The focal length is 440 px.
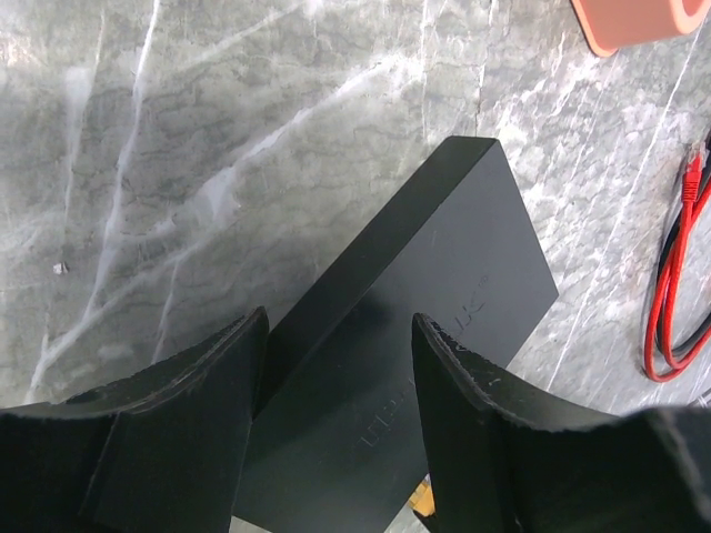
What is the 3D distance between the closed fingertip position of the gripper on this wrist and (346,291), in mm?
11

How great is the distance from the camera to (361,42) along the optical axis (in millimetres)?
146

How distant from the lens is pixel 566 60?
21.1cm

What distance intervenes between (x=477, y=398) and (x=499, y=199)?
11.4 centimetres

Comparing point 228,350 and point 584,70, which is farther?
point 584,70

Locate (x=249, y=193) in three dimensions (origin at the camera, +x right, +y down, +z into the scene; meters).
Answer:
(-0.033, -0.024, 0.139)

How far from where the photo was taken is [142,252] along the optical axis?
125mm

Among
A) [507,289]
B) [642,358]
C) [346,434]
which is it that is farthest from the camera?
[642,358]

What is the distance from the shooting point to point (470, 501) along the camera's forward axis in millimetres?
75

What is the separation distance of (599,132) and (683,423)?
0.258 m

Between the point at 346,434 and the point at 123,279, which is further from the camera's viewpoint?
the point at 346,434

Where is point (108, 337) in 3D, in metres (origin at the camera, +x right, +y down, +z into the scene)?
(-0.072, 0.020, 0.126)

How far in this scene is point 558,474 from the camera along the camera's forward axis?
5.0cm

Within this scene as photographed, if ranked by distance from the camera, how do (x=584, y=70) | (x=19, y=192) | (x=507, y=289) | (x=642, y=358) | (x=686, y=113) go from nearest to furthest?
1. (x=19, y=192)
2. (x=507, y=289)
3. (x=584, y=70)
4. (x=686, y=113)
5. (x=642, y=358)

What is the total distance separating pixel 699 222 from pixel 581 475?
437 millimetres

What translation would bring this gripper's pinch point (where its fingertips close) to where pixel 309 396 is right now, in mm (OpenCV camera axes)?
(-9, 24, -6)

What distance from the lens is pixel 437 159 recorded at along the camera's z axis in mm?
173

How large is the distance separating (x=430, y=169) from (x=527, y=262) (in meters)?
0.065

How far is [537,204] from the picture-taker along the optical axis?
22.9cm

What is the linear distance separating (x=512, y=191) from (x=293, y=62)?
0.098 metres

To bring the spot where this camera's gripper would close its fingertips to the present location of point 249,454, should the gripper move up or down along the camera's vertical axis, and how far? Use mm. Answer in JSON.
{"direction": "down", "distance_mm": 41}

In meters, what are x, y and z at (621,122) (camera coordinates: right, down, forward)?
(0.159, -0.087, 0.256)

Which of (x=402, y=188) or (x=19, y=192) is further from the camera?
(x=402, y=188)

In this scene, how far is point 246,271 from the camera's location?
145 mm

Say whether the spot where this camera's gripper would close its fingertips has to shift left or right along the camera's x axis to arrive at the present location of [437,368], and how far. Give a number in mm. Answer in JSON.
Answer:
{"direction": "right", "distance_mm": 26}

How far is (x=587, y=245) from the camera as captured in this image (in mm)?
273
